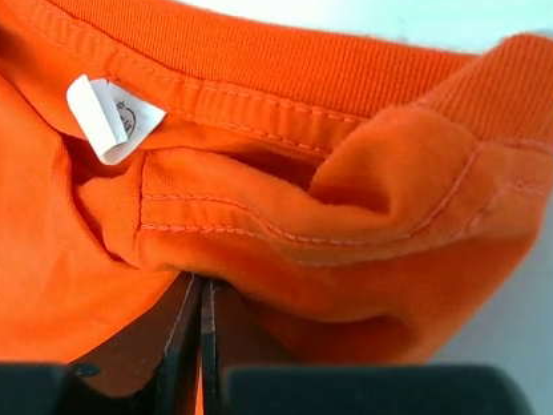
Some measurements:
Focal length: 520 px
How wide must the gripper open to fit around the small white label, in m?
approximately 0.022 metres
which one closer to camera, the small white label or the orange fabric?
the orange fabric
